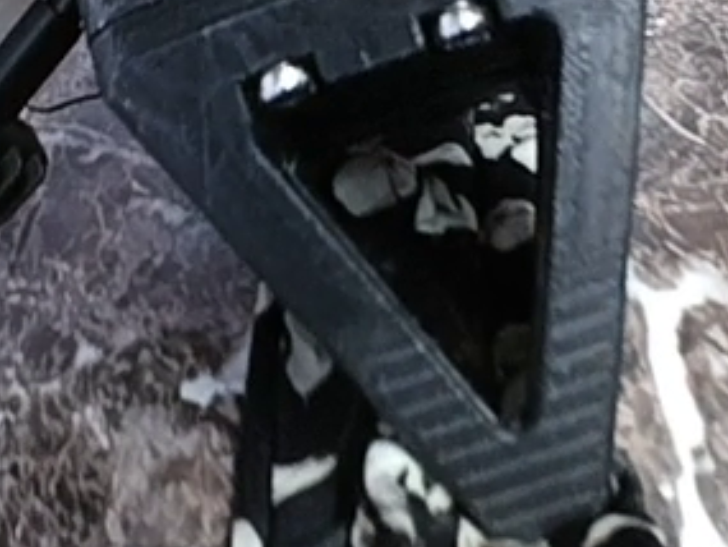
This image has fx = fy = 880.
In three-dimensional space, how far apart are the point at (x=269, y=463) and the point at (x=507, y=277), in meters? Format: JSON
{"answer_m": 0.044}
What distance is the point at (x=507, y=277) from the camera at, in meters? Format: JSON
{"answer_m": 0.122}
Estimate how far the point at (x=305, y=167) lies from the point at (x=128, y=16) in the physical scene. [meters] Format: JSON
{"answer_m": 0.028}
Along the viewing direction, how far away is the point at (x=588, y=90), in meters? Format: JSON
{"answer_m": 0.095}
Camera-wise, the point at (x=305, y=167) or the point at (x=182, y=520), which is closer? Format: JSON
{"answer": "point at (x=305, y=167)"}
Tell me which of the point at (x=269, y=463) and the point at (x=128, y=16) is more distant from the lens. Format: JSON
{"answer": "point at (x=269, y=463)"}
